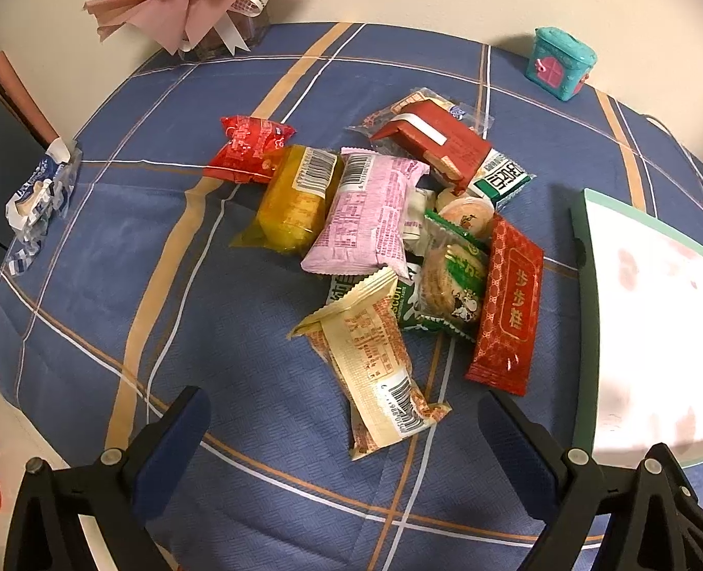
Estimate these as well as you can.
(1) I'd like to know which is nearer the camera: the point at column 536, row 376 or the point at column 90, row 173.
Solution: the point at column 536, row 376
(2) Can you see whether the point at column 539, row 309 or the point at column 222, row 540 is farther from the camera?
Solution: the point at column 539, row 309
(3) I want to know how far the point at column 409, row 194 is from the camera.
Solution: 0.200 m
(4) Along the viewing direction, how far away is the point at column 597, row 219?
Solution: 0.228 m
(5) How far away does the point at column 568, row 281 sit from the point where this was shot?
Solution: 0.214 m
